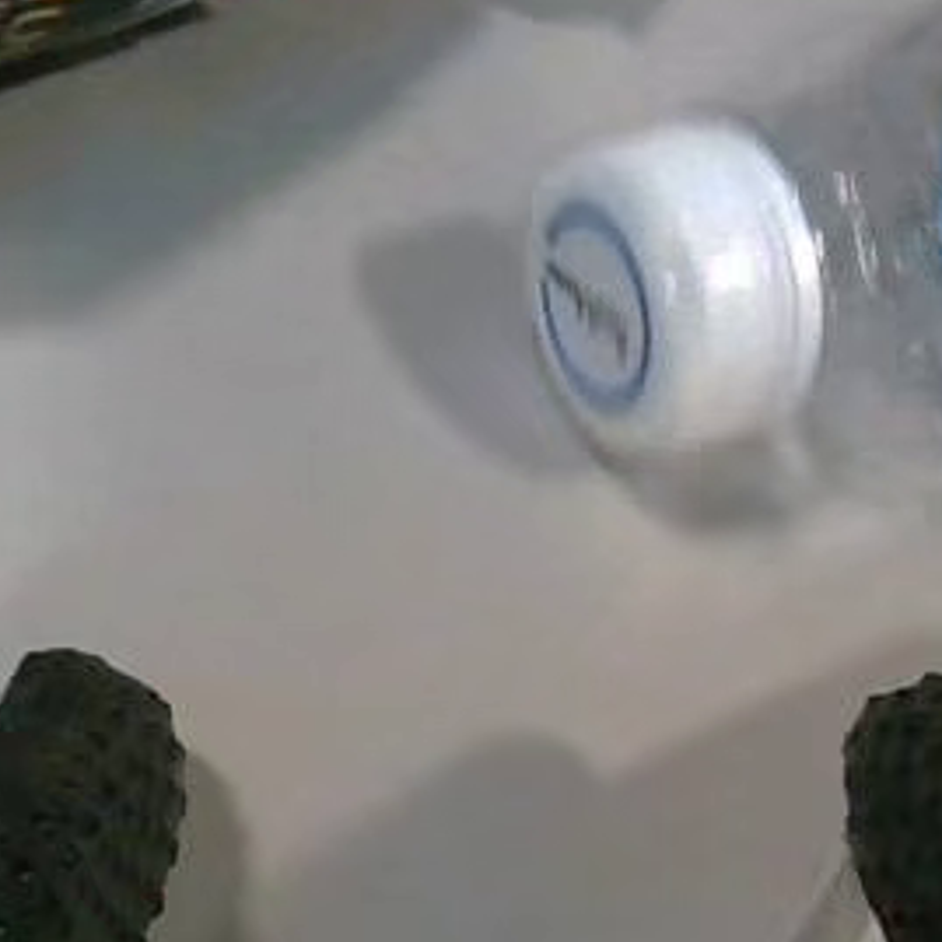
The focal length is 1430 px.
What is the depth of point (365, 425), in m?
0.141
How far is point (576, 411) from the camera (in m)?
0.150
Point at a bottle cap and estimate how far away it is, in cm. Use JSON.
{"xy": [674, 288], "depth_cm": 12.8}
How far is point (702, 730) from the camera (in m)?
0.139
